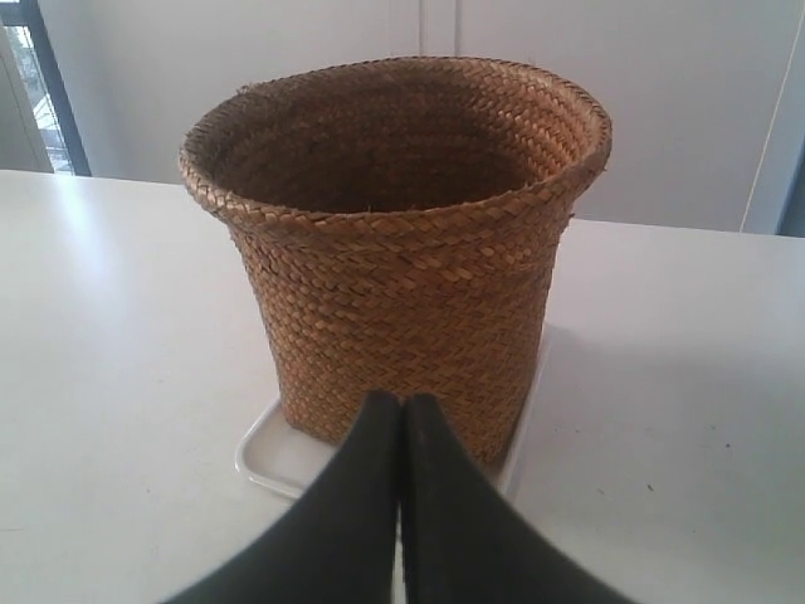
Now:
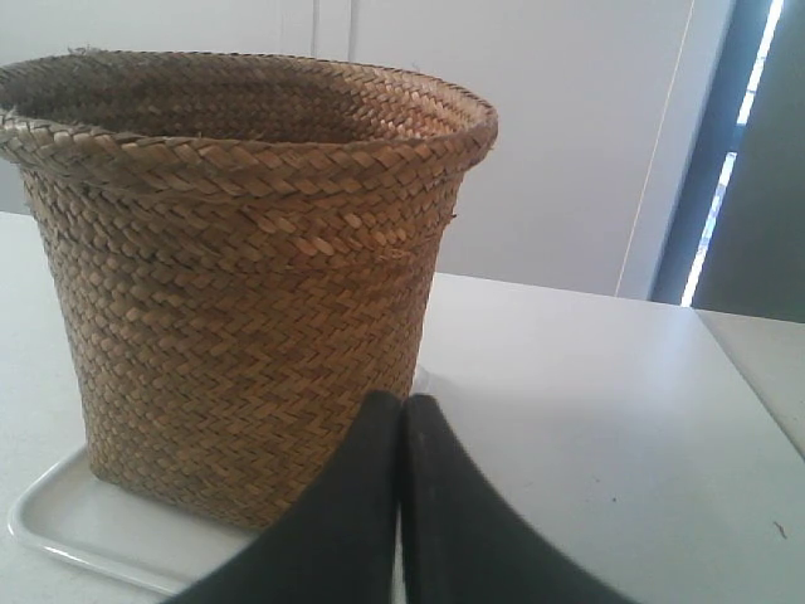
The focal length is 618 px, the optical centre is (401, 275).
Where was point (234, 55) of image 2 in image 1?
[365, 64]
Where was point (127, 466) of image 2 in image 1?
[317, 423]
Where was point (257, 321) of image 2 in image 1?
[414, 329]
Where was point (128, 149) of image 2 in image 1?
[320, 226]
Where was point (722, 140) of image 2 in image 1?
out of view
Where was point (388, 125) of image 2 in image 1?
[506, 115]
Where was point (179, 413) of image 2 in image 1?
[357, 391]
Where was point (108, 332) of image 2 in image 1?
[302, 335]
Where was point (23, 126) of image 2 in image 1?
[241, 207]
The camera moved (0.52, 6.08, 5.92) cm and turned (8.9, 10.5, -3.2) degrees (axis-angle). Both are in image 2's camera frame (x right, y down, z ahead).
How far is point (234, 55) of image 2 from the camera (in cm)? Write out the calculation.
In image 1: (365, 64)
Lens distortion: small
With the camera's turn undone = (365, 64) rotated by (-8.9, -10.5, 3.2) degrees = (262, 158)
Disparity in y = 158 - 55 = 103 px
Pixels from centre = 158 - 275 = -117 px
Depth = (focal length · move down - pixels from centre · move ahead) / disparity = (618 · 6.08 - (-117) · 5.92) / 103 = (3757.44 - (-692.64)) / 103 = 4450.08 / 103 = 43.2 cm
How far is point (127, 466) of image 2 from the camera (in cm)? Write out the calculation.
In image 1: (317, 423)
Lens distortion: small
With the camera's turn undone = (317, 423) rotated by (-8.9, -10.5, 3.2) degrees = (177, 530)
Disparity in y = 530 - 466 = 64 px
Pixels from centre = 530 - 275 = 255 px
Depth = (focal length · move down - pixels from centre · move ahead) / disparity = (618 · 6.08 - 255 · 5.92) / 64 = (3757.44 - 1509.6) / 64 = 2247.84 / 64 = 35.1 cm
